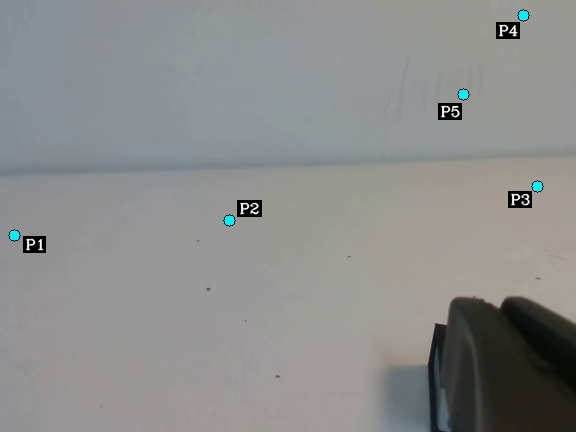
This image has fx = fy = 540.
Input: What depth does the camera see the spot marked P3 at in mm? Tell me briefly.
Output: 668 mm or so.
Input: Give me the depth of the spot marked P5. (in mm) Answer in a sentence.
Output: The spot marked P5 sits about 666 mm away.
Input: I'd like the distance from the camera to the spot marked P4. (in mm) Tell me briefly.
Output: 621 mm or so.
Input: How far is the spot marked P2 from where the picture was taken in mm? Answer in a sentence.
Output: The depth is 617 mm.
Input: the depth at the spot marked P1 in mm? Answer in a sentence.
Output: The spot marked P1 sits about 598 mm away.
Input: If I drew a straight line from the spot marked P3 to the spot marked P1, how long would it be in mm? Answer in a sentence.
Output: It comes to 609 mm.
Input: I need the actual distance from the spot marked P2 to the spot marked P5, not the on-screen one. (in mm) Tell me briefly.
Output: Around 325 mm.
